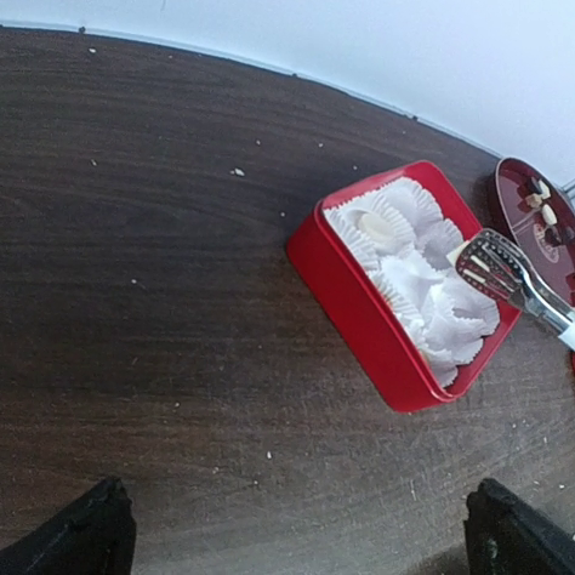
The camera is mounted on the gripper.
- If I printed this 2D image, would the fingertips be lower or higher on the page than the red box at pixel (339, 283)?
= lower
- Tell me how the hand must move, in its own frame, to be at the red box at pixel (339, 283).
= right by 28 mm, down by 30 mm, forward by 219 mm
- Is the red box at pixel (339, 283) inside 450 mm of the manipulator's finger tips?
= yes
